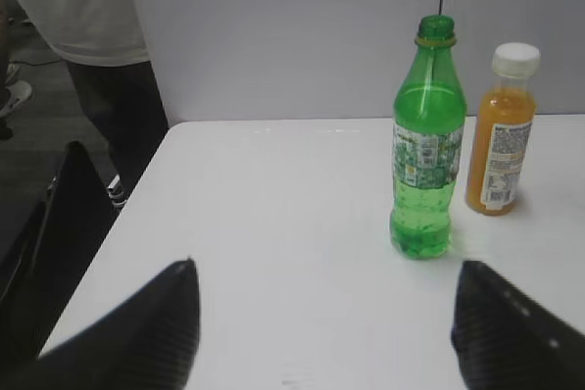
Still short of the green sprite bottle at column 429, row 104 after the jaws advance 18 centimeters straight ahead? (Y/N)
Y
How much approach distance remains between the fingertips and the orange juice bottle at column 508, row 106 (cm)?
35.2
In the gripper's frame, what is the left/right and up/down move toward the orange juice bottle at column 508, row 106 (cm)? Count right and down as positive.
17.8, 3.4
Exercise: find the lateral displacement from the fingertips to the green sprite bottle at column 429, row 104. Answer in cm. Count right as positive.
8.7
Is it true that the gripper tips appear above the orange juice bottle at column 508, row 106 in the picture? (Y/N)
N
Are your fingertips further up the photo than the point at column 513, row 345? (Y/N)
Y
